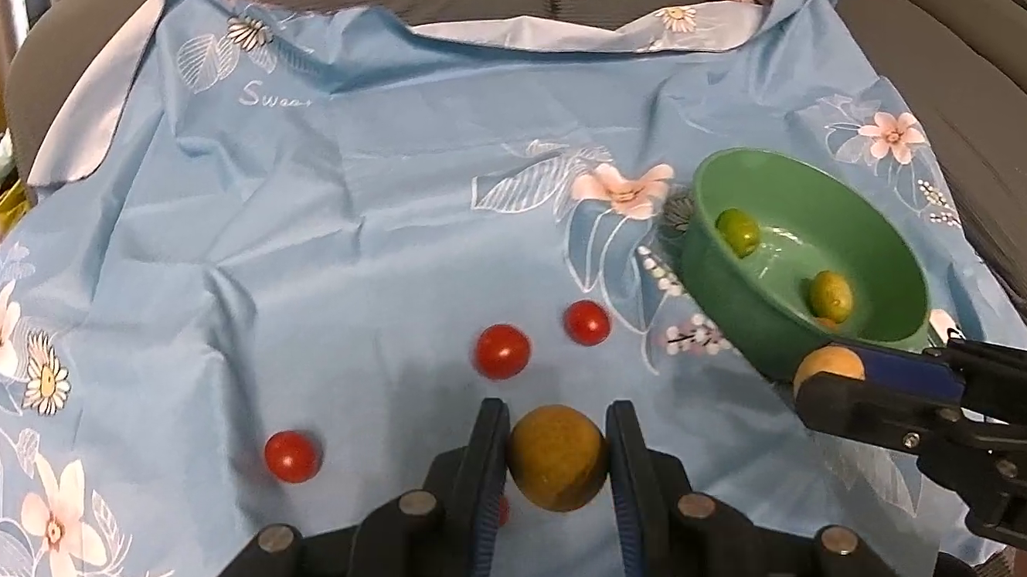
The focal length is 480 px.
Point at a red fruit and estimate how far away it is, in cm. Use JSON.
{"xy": [504, 350], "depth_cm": 26.1}
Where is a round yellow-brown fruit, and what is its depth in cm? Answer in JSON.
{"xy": [559, 465], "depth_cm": 10.3}
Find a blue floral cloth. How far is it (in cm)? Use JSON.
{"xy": [311, 207], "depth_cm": 29.7}
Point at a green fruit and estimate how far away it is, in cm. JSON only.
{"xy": [736, 224], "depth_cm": 37.3}
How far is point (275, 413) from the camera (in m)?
0.227
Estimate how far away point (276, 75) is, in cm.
42.1
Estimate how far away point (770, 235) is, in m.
0.399
